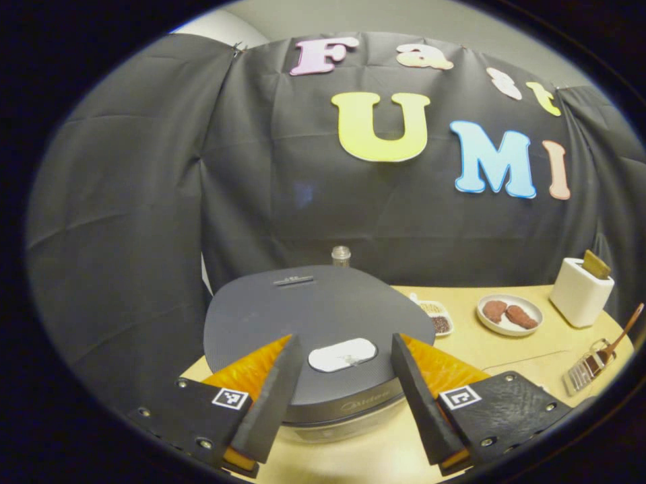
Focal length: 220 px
the dark grey rice cooker at 318,316 depth (from camera): 7.4 in
lens-to-white button at 343,354 distance: 5.4 in
farther of the spot at pixel 494,148 and the spot at pixel 219,283: the spot at pixel 219,283
